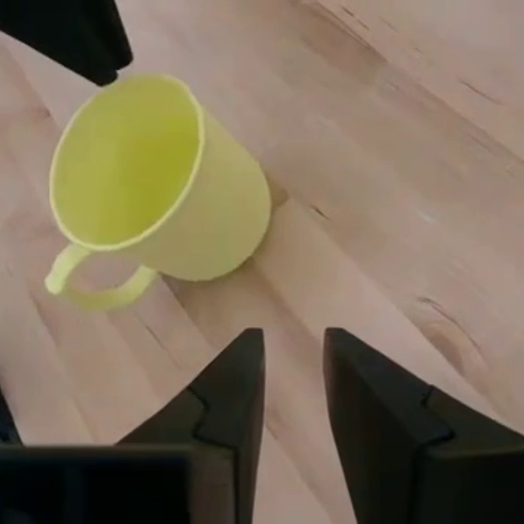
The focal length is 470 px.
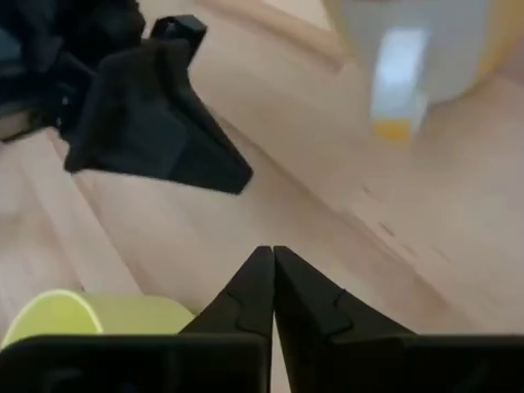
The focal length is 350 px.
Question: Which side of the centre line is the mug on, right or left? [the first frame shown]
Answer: left

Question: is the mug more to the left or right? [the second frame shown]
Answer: right

